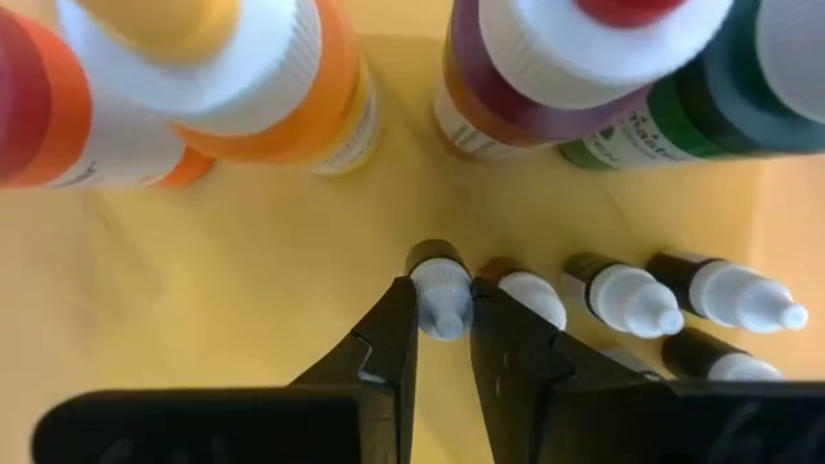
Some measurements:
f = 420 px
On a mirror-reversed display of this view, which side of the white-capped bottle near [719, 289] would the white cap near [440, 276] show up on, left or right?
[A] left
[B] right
B
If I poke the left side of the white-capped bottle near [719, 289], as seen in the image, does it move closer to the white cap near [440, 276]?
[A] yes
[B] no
B
